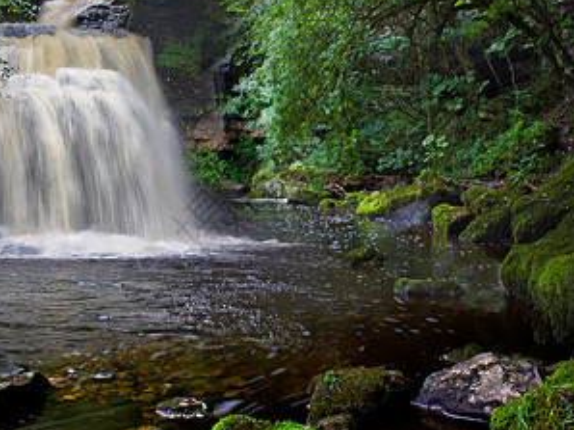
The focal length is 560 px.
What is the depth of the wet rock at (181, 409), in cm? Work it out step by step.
Opposite edges: (155, 408), (208, 408)
Actual span: about 31.7 cm
Span in pixels = 208 - 155 = 53 px
Depth = focal length * actual span / span in pixels = 560 * 31.7 / 53 = 334.9 cm
